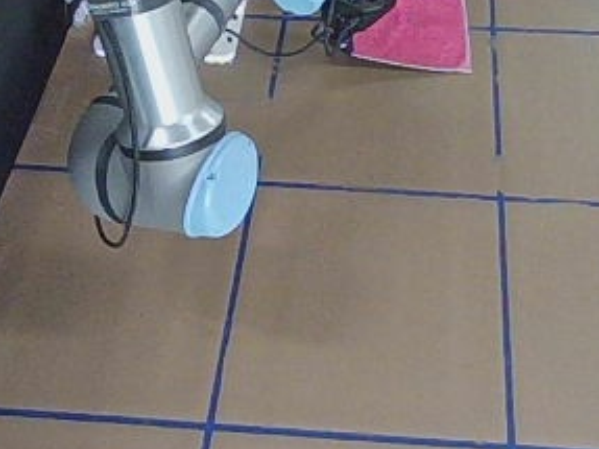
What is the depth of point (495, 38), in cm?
144.7
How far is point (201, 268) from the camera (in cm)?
115.9
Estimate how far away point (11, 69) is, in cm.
144.2
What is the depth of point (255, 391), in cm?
105.0
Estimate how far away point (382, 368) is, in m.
1.07
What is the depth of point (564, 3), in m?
1.51
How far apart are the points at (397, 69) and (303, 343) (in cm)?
56.2
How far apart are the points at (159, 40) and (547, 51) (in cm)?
89.7
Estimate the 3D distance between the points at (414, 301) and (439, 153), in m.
0.28
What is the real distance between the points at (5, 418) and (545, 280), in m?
0.78
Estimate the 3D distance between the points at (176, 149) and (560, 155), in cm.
72.9
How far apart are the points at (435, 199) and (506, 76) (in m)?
0.31
